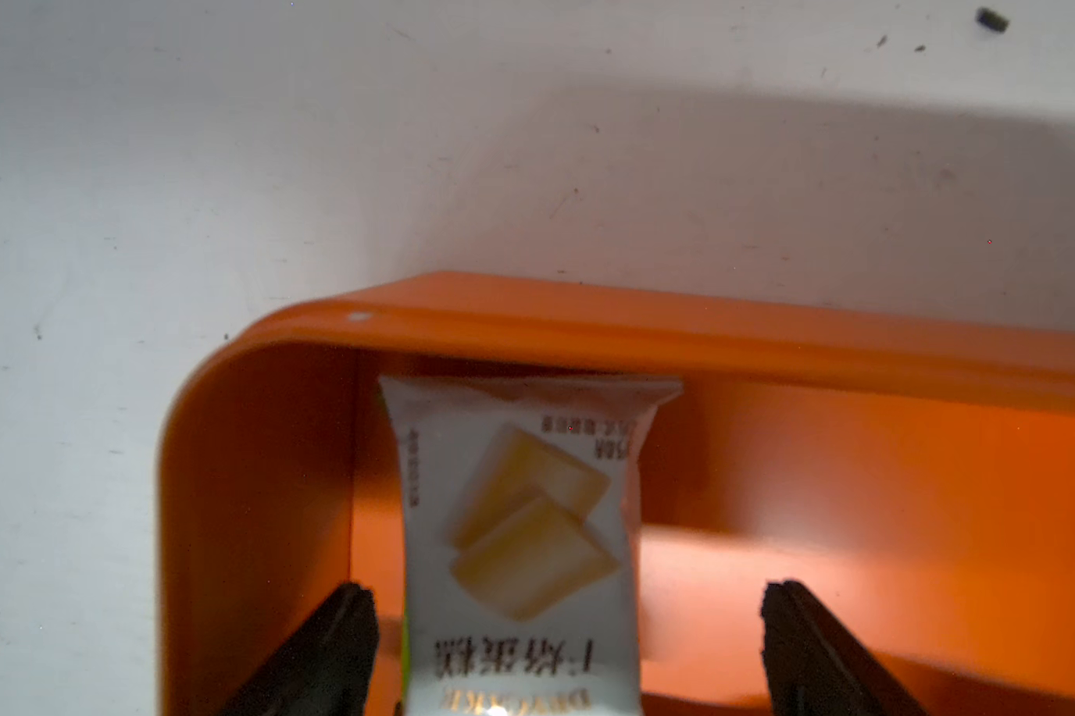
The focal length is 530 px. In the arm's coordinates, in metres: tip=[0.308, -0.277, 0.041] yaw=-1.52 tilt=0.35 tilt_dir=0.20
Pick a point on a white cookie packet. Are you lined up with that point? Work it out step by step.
White cookie packet: pixel (519, 552)
Going straight down, the gripper lands at: (572, 603)
Gap right in the image ≈ -0.009 m
Gap up in the image ≈ 0.011 m
Image right, in the arm's axes = (cos(yaw), sin(yaw)) = (cos(-1.52), sin(-1.52)) = (0.051, -0.999)
Image up, in the arm's axes = (-sin(yaw), cos(yaw)) = (0.999, 0.051)
Move = gap right × image right + gap up × image up = -0.009 × (0.051, -0.999) + 0.011 × (0.999, 0.051) = (0.011, 0.010) m
Goal = tip + move = (0.308, -0.277) + (0.011, 0.010) = (0.319, -0.267) m
Distance to move = √(0.011² + 0.010²) = 0.015 m
Lined up (within 0.02 m)? 0.015 < 0.02, so yes
